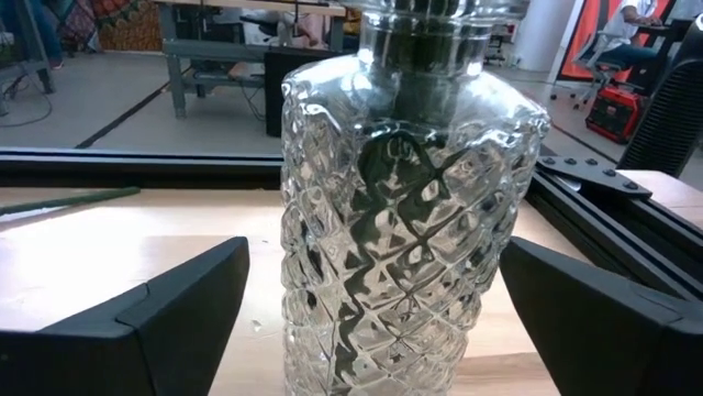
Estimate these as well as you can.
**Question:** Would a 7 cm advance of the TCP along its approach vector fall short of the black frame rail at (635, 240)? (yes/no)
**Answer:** yes

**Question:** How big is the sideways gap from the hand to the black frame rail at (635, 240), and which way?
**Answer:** Just about 15.8 cm right.

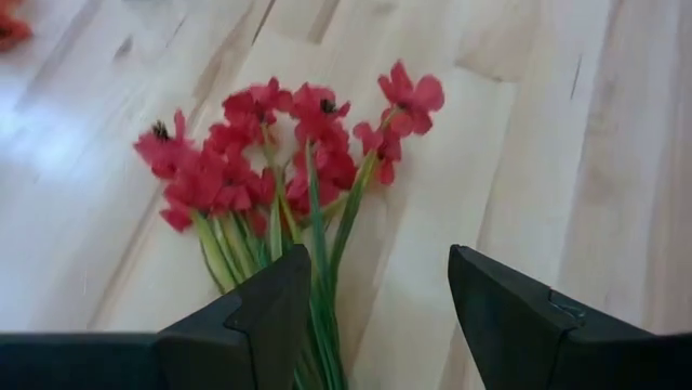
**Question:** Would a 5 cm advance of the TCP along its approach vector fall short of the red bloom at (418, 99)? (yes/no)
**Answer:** yes

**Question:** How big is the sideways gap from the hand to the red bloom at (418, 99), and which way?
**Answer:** Just about 2.3 cm right.

